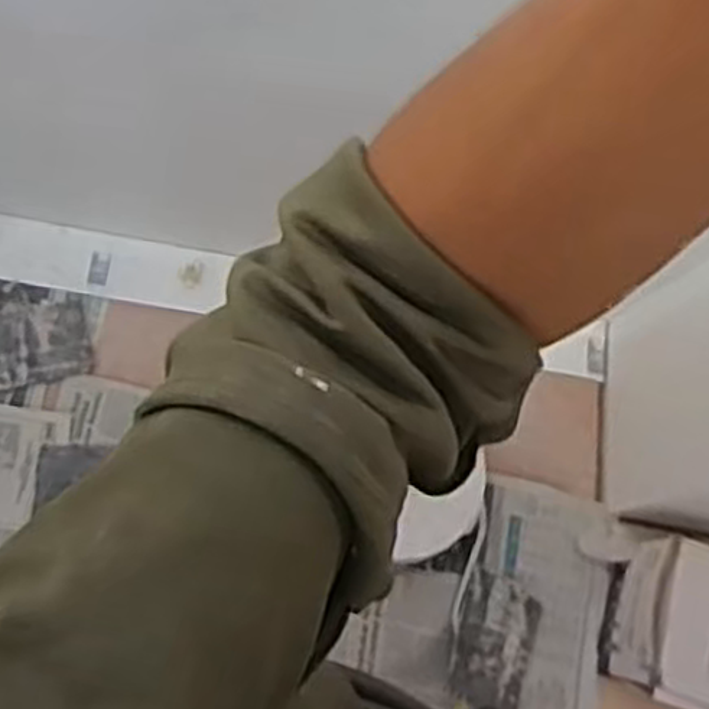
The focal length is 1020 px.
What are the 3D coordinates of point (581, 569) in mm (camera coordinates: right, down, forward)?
(204, 192, 1032)

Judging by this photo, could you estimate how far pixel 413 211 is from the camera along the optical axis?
25.1 cm

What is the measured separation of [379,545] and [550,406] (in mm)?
827

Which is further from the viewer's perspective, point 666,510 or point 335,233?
point 666,510

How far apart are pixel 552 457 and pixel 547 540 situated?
0.086 meters

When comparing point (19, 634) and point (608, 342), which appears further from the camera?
point (608, 342)

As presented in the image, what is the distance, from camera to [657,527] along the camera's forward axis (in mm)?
1014

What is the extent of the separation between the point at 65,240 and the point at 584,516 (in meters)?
0.565

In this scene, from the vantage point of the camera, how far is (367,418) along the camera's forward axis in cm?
25.4

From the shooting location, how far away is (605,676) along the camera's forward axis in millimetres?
1008

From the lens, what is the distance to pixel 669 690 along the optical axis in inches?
36.00

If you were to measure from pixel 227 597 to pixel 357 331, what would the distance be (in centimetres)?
6.9

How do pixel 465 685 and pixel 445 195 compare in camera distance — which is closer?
pixel 445 195

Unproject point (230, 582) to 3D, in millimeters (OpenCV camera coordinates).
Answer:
(-28, 49, 231)

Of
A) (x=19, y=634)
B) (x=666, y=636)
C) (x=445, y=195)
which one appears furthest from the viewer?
(x=666, y=636)

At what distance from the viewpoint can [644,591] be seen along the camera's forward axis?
95.8 centimetres

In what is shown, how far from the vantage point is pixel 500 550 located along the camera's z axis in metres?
1.013

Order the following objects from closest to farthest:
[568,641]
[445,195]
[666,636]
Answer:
[445,195], [666,636], [568,641]

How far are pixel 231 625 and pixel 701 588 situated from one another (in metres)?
0.779

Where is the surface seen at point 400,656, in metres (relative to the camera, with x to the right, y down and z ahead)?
(0.035, 0.259, 0.965)

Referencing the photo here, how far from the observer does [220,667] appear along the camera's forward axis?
22.5cm

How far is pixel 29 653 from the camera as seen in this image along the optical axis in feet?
0.712

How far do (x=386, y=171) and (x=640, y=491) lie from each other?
81.7 cm
